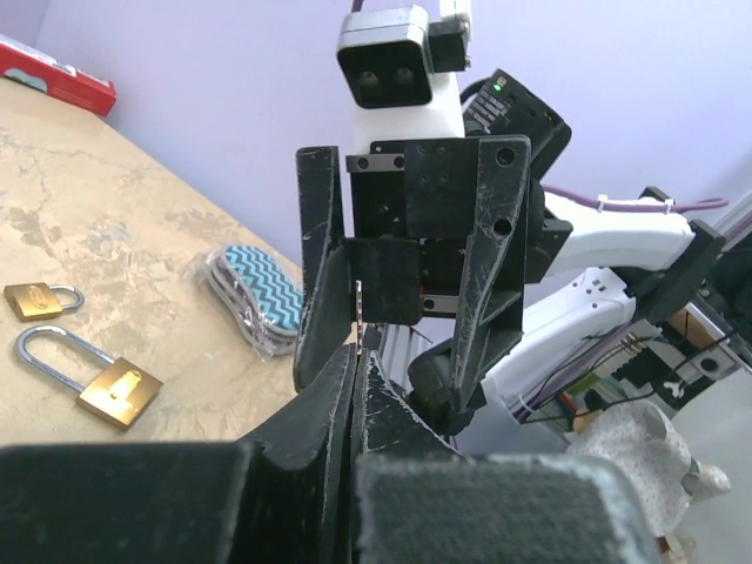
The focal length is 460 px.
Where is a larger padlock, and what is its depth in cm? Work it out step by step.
Location: (121, 393)
Edges: (20, 334), (145, 407)
Span in the image = √((145 - 20)² + (407 - 334)²) = 145 px
Physical span ≈ 11.6 cm
Depth = focal length · physical span / span in the image = 460 · 11.6 / 145 = 36.8 cm
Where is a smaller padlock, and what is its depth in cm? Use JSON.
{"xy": [35, 302], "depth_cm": 39.7}
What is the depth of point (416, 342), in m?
0.825
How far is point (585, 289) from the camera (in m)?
0.518
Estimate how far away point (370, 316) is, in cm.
26.2
